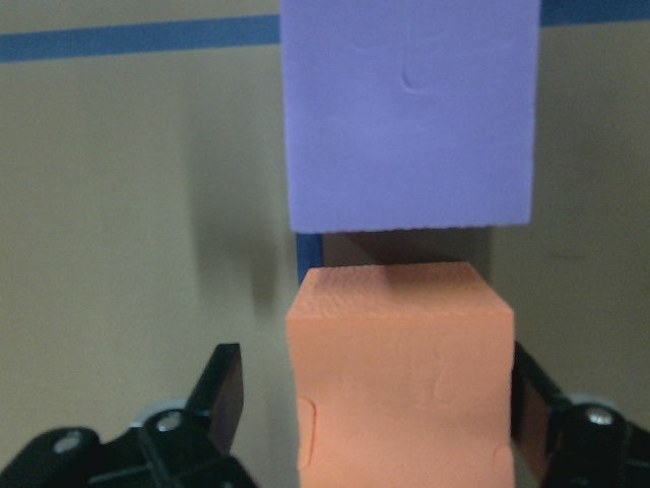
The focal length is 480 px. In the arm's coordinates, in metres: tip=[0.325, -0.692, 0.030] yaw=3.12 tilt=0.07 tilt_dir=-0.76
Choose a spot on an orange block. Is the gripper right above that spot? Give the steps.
Orange block: pixel (402, 351)
Where the gripper would land: (367, 357)
Error right in the picture ≈ 0.010 m
Error up in the picture ≈ 0.015 m
Picture right, in the arm's axes = (cos(yaw), sin(yaw)) = (cos(3.12), sin(3.12)) = (-1.000, 0.022)
Picture up, in the arm's axes = (-sin(yaw), cos(yaw)) = (-0.022, -1.000)
Move = error right * picture right + error up * picture up = 0.010 * (-1.000, 0.022) + 0.015 * (-0.022, -1.000) = (-0.010, -0.015) m
Goal = tip + move = (0.325, -0.692) + (-0.010, -0.015) = (0.315, -0.707) m
Length of the move = sqrt((-0.010)^2 + (-0.015)^2) = 0.018 m
Lined up (within 0.02 m)? 0.018 < 0.02, so yes
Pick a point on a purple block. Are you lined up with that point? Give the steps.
Purple block: pixel (409, 94)
Where the gripper would land: (367, 357)
Error right in the picture ≈ 0.010 m
Error up in the picture ≈ 0.080 m
Picture right, in the arm's axes = (cos(yaw), sin(yaw)) = (cos(3.12), sin(3.12)) = (-1.000, 0.022)
Picture up, in the arm's axes = (-sin(yaw), cos(yaw)) = (-0.022, -1.000)
Move = error right * picture right + error up * picture up = 0.010 * (-1.000, 0.022) + 0.080 * (-0.022, -1.000) = (-0.012, -0.080) m
Goal = tip + move = (0.325, -0.692) + (-0.012, -0.080) = (0.313, -0.772) m
Length of the move = sqrt((-0.012)^2 + (-0.080)^2) = 0.081 m
Lined up (within 0.02 m)? 0.081 >= 0.02, so no
